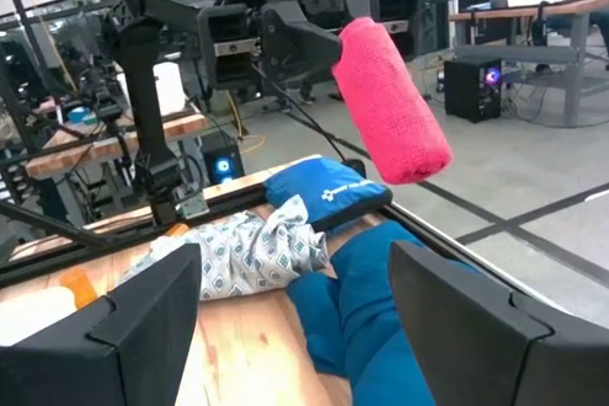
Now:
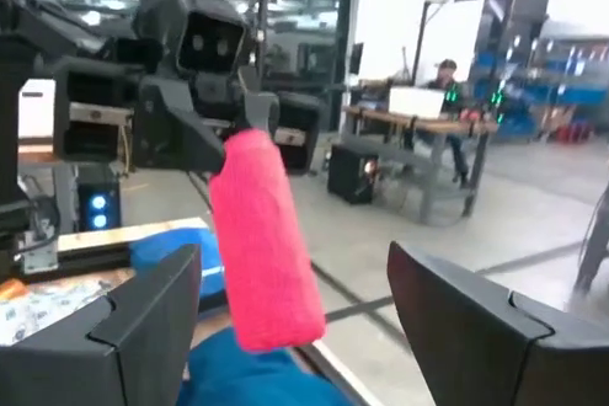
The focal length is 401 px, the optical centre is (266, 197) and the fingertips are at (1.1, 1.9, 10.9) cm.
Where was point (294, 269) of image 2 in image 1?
[416, 110]
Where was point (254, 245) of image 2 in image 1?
[378, 100]
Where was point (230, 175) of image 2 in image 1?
[349, 55]
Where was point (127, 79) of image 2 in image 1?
[248, 13]
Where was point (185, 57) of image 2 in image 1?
out of view
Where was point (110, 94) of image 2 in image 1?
[238, 29]
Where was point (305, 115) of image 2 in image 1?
[404, 2]
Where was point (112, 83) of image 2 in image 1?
[238, 19]
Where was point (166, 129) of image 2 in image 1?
[288, 44]
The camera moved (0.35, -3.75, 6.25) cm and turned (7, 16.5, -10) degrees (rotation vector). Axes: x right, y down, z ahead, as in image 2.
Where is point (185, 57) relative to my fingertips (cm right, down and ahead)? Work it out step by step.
In image 1: out of view, so can't triangulate
Depth by eye ≈ 27.8 cm
Right of the camera = (x - centre x) · depth / focal length = (185 - 266) · 27.8 / 401 = -5.6 cm
Down from the camera = (y - centre y) · depth / focal length = (57 - 197) · 27.8 / 401 = -9.7 cm
Offset = (right, down, depth) - fingertips = (-5.6, -9.7, 27.8) - (1.1, 1.9, 10.9) = (-6.7, -11.6, 16.9) cm
Between the fingers? no
